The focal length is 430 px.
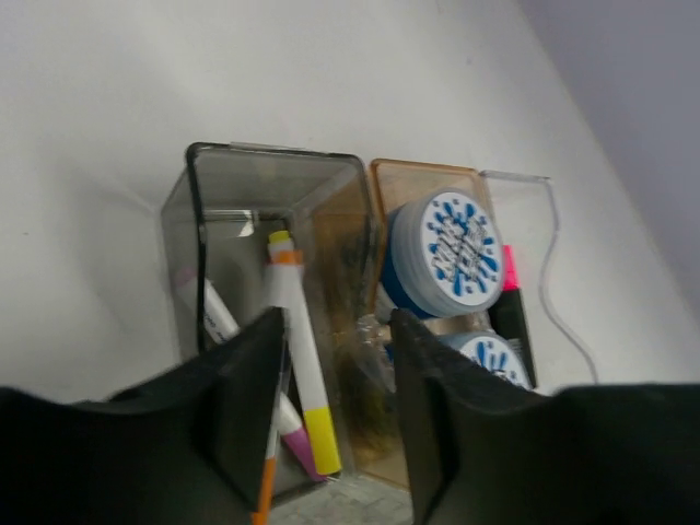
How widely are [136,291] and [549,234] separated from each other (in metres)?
0.355

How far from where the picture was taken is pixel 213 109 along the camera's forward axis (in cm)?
23.0

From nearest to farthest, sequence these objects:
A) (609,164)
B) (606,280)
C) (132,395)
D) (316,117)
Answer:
(132,395) → (316,117) → (606,280) → (609,164)

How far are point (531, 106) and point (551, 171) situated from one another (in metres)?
0.069

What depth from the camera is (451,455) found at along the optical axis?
0.064m

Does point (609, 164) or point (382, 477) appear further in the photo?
point (609, 164)

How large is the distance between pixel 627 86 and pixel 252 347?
536 millimetres

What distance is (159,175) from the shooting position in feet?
0.675

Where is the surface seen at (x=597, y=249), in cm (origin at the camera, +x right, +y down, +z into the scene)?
(25.9, -2.0, 45.0)

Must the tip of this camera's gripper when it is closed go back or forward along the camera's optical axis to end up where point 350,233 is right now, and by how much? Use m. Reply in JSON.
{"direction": "forward", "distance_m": 0.057}

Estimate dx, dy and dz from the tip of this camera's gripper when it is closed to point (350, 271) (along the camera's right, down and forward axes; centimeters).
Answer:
(0.5, -1.5, 6.1)

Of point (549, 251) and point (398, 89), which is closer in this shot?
point (398, 89)

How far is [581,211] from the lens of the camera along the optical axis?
1.468 ft

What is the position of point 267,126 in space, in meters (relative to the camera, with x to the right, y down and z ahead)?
(-0.050, -0.082, 0.247)

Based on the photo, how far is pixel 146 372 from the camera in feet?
0.604

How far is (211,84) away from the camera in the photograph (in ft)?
0.762

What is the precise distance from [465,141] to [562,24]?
0.240 meters

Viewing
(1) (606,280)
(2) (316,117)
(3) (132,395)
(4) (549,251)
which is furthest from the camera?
(1) (606,280)

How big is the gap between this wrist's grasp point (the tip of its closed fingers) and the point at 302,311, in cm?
7.1

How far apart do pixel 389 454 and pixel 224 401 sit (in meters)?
0.134

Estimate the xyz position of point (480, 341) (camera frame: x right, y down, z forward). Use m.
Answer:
(0.061, 0.035, 0.203)

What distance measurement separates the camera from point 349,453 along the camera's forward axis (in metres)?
0.224

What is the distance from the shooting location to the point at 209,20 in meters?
0.240

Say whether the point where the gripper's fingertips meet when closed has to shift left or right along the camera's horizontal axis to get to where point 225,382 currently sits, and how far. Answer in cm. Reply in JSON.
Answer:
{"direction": "left", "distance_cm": 2.0}

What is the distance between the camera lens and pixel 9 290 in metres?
0.163

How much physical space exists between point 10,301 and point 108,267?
0.119ft
